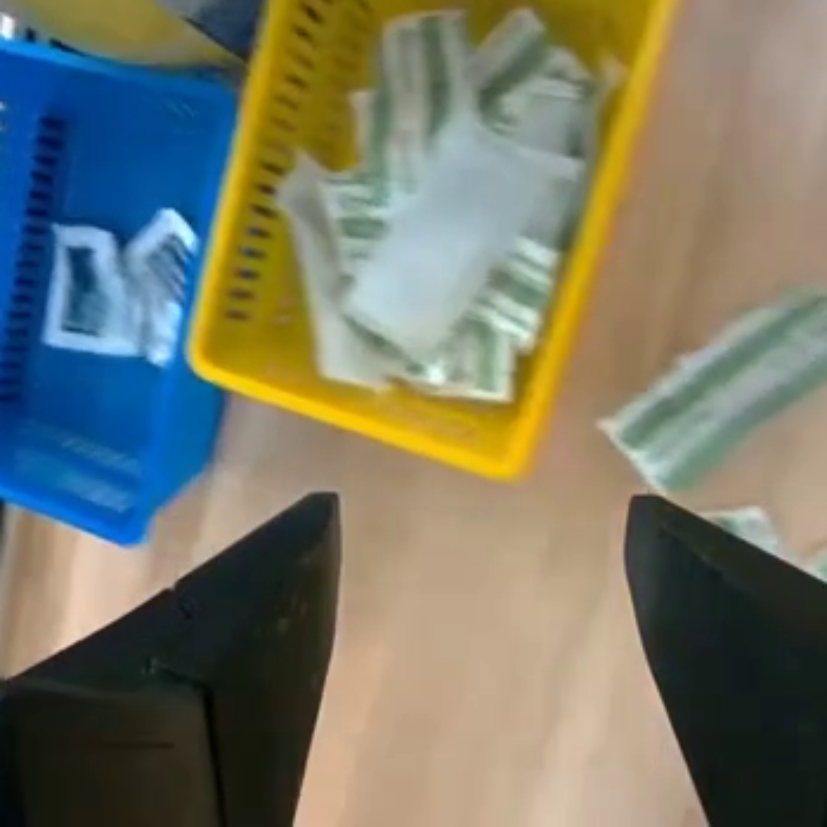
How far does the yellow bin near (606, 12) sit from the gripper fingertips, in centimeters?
That's about 18.9 cm.
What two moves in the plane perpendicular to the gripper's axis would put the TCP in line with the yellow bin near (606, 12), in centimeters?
Shift 4.4 cm to the right and 8.9 cm up.
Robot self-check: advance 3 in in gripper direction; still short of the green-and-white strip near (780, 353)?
yes
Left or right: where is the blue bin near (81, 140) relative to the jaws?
Pretty sure it's left.
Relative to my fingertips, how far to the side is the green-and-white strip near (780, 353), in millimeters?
Roughly 104 mm to the right.
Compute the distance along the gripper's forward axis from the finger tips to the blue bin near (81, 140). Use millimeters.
226 mm forward.
